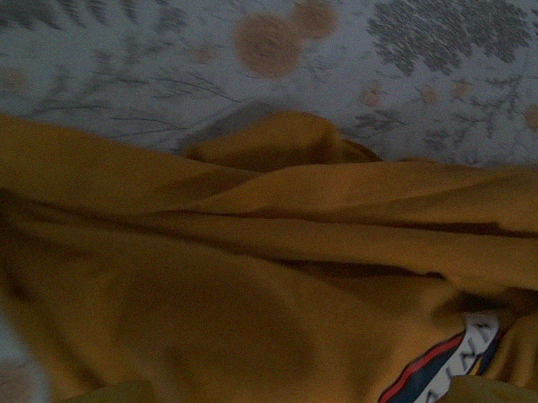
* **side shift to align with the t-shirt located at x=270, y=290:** left: 11 millimeters
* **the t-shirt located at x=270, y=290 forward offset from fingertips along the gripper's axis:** 70 millimeters
